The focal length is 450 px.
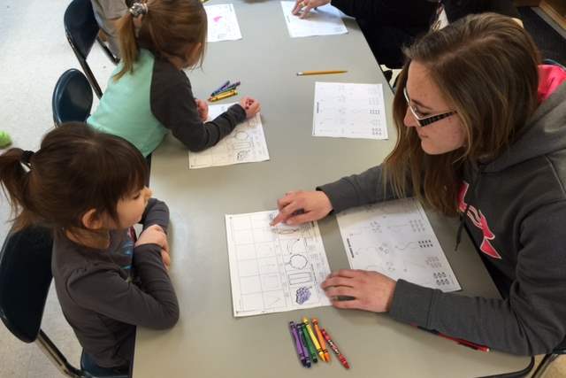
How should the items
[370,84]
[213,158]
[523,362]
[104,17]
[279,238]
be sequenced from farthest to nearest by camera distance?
[104,17]
[370,84]
[213,158]
[279,238]
[523,362]

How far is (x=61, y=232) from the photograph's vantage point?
951 mm

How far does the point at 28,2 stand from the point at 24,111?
1.51 metres

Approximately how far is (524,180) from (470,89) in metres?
0.21

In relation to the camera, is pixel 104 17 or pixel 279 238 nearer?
pixel 279 238

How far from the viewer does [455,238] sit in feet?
3.68

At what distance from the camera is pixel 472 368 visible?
88cm

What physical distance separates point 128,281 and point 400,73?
2.54 feet

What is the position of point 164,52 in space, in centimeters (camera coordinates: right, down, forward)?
(-35, -40, 133)

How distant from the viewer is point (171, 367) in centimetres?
88

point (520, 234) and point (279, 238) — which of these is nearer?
point (520, 234)

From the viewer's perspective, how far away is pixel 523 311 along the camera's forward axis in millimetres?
867

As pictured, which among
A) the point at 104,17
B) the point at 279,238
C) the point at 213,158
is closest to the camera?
the point at 279,238

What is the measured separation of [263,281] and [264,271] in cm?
3

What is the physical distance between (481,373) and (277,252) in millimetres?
495

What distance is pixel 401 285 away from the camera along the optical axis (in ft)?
3.13

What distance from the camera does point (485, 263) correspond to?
113 centimetres

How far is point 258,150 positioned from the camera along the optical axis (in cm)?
136

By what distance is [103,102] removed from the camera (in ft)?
4.67

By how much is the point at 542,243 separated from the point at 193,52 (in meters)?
1.04

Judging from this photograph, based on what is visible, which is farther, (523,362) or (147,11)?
(147,11)

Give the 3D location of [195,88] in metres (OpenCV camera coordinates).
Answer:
(-0.31, -0.36, 1.59)

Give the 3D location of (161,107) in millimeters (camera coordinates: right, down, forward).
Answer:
(-357, -239, 1325)
